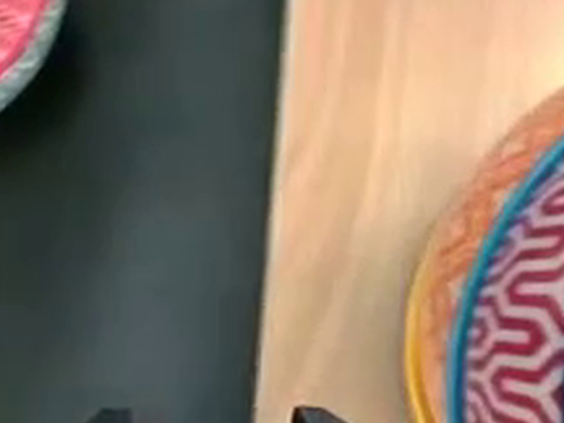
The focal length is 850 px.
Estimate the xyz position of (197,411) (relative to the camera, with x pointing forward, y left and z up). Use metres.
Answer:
(0.280, 0.029, -0.067)

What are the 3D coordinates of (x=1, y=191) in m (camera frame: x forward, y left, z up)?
(0.295, 0.100, 0.007)

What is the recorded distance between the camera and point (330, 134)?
0.850ft

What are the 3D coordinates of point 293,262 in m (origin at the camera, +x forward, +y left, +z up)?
(0.251, -0.003, -0.015)

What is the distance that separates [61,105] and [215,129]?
0.184 ft

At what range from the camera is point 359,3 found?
26.7 centimetres

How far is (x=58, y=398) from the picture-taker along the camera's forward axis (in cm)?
27.9

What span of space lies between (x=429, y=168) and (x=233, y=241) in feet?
0.24

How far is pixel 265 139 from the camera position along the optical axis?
0.994ft

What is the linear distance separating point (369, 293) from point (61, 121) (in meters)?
0.13

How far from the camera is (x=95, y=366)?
11.11 inches

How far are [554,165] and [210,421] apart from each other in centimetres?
16.3

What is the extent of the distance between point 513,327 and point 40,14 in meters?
0.17

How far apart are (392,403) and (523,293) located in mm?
109

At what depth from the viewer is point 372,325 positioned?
24.8 cm

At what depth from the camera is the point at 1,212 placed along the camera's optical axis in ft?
0.96

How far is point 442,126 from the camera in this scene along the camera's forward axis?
0.26 meters

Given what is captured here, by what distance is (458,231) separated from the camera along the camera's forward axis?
6.77 inches
